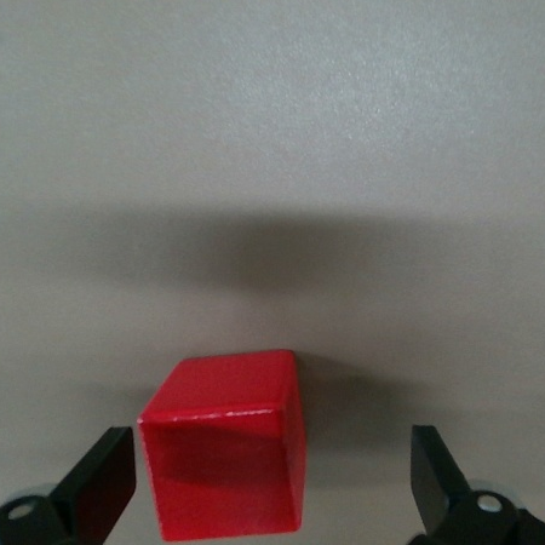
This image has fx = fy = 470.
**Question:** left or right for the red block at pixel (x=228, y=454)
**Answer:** left

